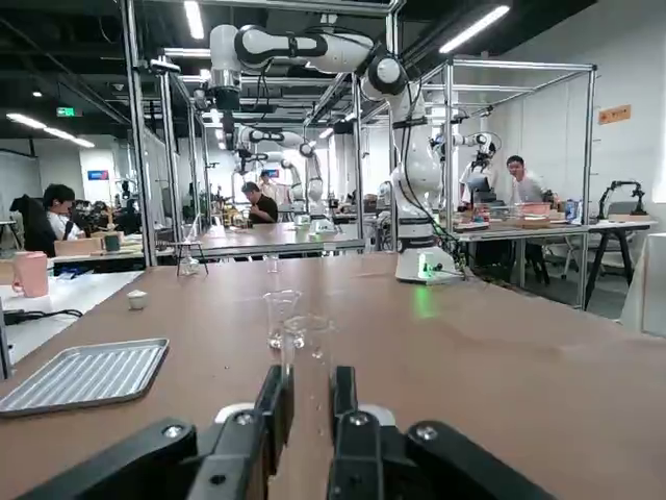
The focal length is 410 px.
Does the surface at (202, 313) appear closer to the camera than the surface at (62, 357) in this picture? True or false?
False
Camera distance of the surface at (297, 329)? Report lengths in centimetres.
17 cm
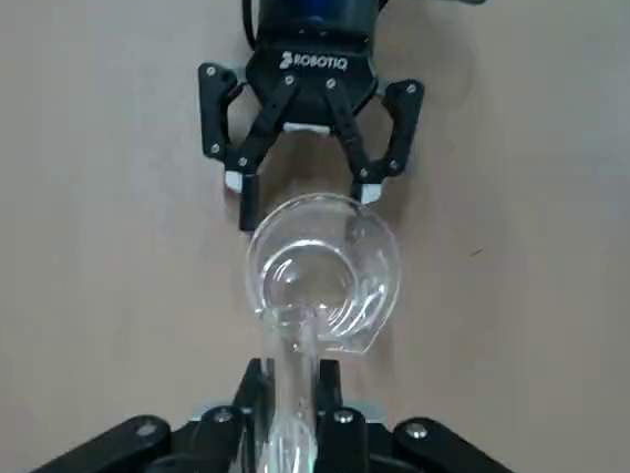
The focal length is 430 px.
Camera distance of the surface at (120, 350)? Report lengths in centimetres.
28 cm
